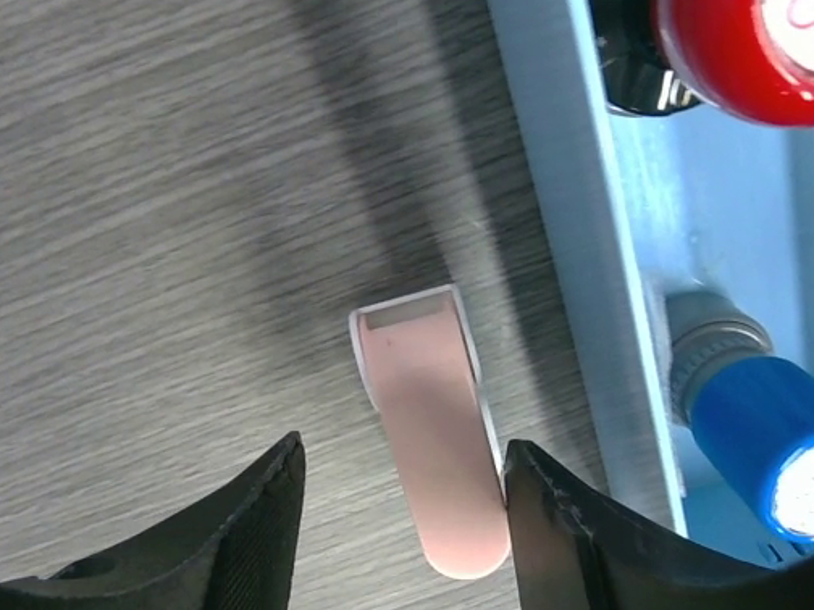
| true width of the pink clip | 2.3 cm |
| the pink clip longest visible dimension | 6.9 cm |
| the red-topped stamp camera depth | 7.2 cm |
| the pink clip located at column 427, row 439 to the red-topped stamp located at column 795, row 37 dist | 9.7 cm |
| depth to the pink clip | 14.1 cm |
